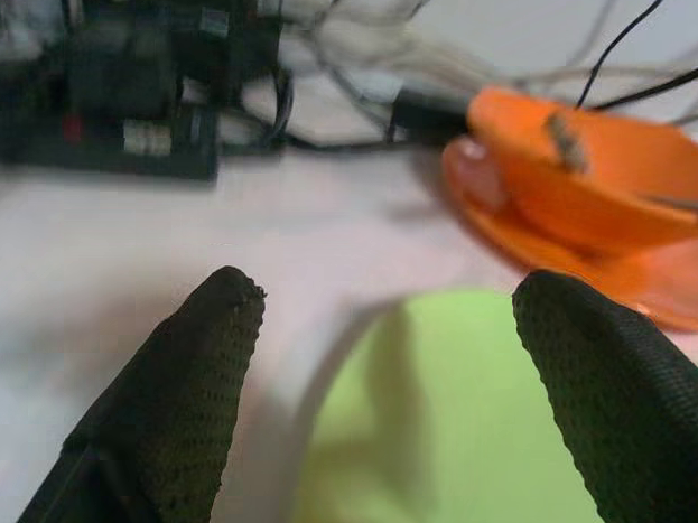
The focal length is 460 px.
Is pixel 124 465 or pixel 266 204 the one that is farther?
pixel 266 204

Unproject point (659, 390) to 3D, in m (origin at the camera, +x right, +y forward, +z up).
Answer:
(0.042, 0.060, -0.017)

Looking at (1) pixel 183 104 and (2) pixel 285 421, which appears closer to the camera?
(2) pixel 285 421

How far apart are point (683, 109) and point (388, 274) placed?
1.122 ft

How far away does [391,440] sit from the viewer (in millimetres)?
125

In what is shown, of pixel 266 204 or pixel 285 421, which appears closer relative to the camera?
pixel 285 421

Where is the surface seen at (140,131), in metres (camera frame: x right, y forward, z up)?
(-0.110, 0.238, 0.069)

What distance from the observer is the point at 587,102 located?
1.260ft

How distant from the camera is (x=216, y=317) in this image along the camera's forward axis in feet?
0.258

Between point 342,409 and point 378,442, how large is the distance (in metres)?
0.014

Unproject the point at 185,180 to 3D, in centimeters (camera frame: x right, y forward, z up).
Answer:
(-9.1, 25.2, 4.5)

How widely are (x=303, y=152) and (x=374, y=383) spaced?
8.27 inches

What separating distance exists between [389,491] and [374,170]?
23.1cm

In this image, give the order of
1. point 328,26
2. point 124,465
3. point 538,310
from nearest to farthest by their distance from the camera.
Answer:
point 124,465 < point 538,310 < point 328,26

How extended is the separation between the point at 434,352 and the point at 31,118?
224 millimetres

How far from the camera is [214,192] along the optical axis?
0.250 meters

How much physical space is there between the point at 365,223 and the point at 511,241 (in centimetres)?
8.2

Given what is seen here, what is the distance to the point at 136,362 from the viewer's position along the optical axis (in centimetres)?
6.7

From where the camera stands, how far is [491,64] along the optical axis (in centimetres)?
41.6

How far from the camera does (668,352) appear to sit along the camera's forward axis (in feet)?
0.213

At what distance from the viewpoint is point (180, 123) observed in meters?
0.249

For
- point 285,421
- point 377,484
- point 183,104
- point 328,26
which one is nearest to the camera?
point 377,484

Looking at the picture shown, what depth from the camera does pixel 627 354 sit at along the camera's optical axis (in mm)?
66
